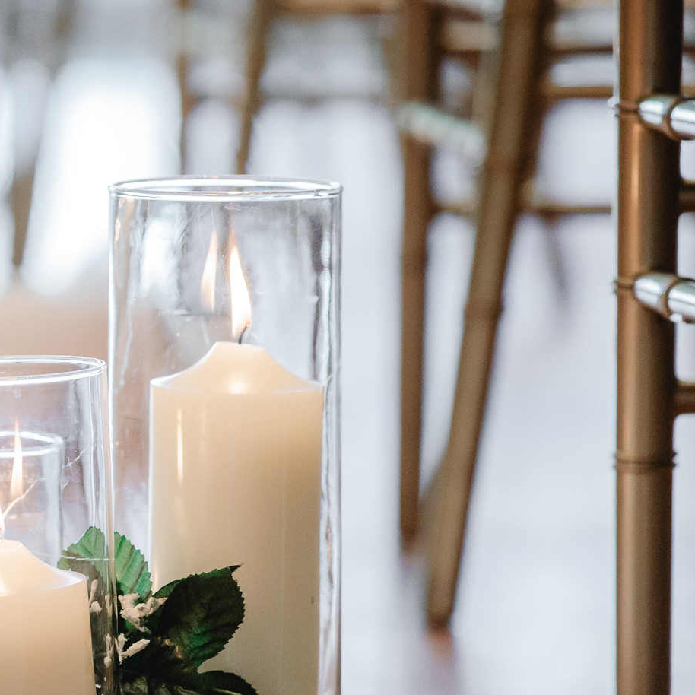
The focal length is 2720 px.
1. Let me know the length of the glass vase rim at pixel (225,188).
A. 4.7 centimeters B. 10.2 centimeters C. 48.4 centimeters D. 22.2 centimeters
B.
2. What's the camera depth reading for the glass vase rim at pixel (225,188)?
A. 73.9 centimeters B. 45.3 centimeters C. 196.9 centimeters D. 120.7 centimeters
D.
